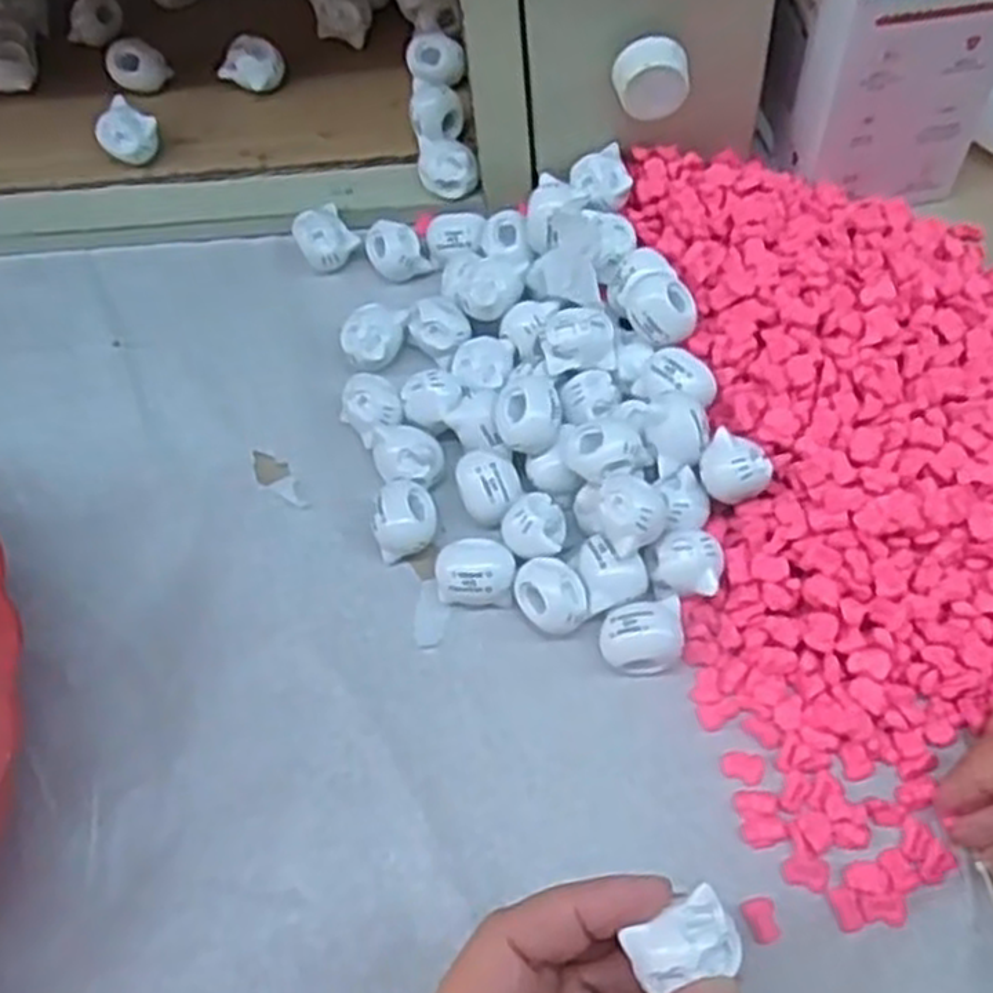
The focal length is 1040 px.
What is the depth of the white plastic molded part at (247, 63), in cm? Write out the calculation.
Opposite edges: (226, 51), (285, 77)
Real span: about 2.8 cm
Span in the image = sqrt((285 - 226)^2 + (77 - 51)^2) = 64 px
Distance from the camera = focal length * real span / span in the image = 1040 * 2.8 / 64 = 45.5 cm
